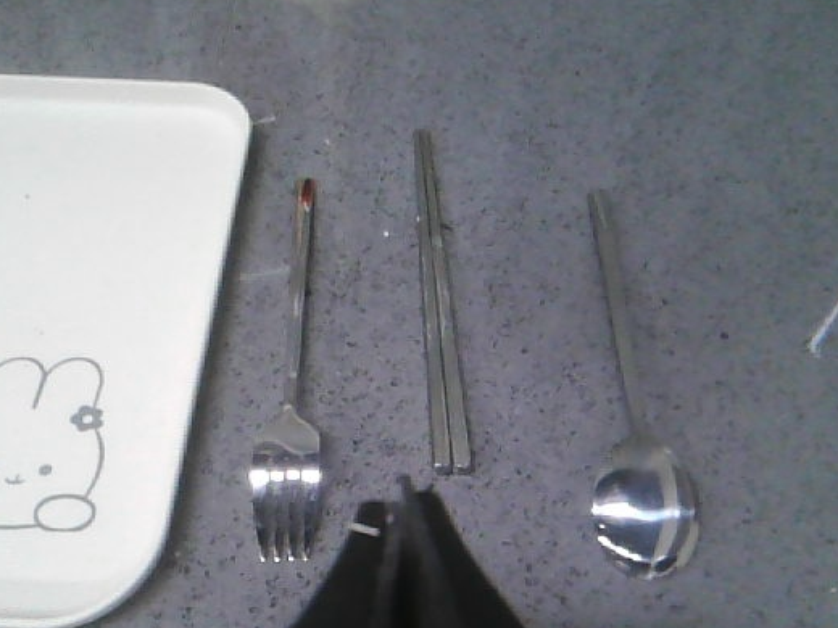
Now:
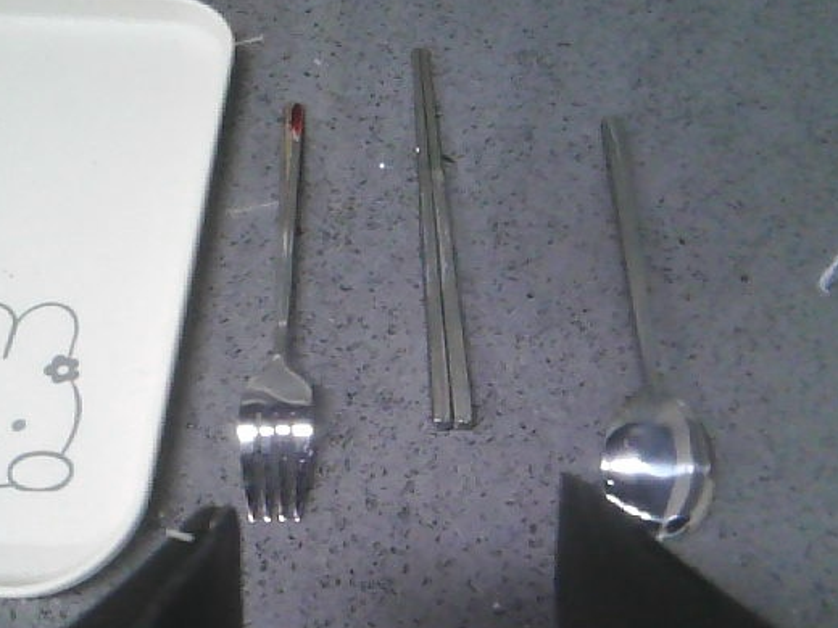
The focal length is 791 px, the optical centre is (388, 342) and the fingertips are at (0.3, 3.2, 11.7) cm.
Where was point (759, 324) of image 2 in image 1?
[739, 377]
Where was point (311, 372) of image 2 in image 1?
[319, 421]
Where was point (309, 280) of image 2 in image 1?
[318, 337]
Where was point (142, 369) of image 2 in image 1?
[162, 418]
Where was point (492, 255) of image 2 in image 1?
[488, 314]
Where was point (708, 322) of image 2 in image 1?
[691, 376]
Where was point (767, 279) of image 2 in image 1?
[746, 336]
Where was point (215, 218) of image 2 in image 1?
[231, 280]
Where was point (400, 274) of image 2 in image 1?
[402, 331]
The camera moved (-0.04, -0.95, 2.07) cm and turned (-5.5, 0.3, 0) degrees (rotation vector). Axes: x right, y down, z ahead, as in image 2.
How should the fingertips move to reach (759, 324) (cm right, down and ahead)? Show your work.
Same point in image 1: (739, 377)
Lens distortion: small
Corrected for the turn = (739, 377) rotated by (5.5, -0.3, 0) degrees = (734, 301)
Disparity in x = 734 - 759 = -25 px
Pixels from centre = 734 - 388 = 346 px
Depth = (focal length * move right - pixels from centre * move ahead) / disparity = (791 * (-0.04) - 346 * 2.07) / (-25) = (-31.64 - 716.22) / (-25) = -747.86 / (-25) = 29.9 cm
Right of the camera = (x - centre x) * depth / focal length = (759 - 388) * 29.9 / 791 = 14.0 cm
Down from the camera = (y - centre y) * depth / focal length = (324 - 342) * 29.9 / 791 = -0.7 cm
Offset = (right, down, depth) - fingertips = (14.0, -0.7, 29.9) - (0.3, 3.2, 11.7) = (13.7, -3.9, 18.2) cm
Between the fingers? no
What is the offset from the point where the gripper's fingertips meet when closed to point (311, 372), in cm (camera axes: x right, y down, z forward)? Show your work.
Same point in image 1: (319, 421)
Lens distortion: small
Corrected for the turn = (319, 421) rotated by (5.5, -0.3, 0) degrees = (315, 345)
Disparity in y = 345 - 372 = -27 px
Pixels from centre = 345 - 342 = 3 px
Depth = (focal length * move down - pixels from centre * move ahead) / disparity = (791 * (-0.95) - 3 * 2.07) / (-27) = (-751.45 - 6.21) / (-27) = -757.66 / (-27) = 28.1 cm
Right of the camera = (x - centre x) * depth / focal length = (311 - 388) * 28.1 / 791 = -2.7 cm
Down from the camera = (y - centre y) * depth / focal length = (372 - 342) * 28.1 / 791 = 1.1 cm
Offset = (right, down, depth) - fingertips = (-2.7, 1.1, 28.1) - (0.3, 3.2, 11.7) = (-3.0, -2.1, 16.4) cm
Between the fingers? no
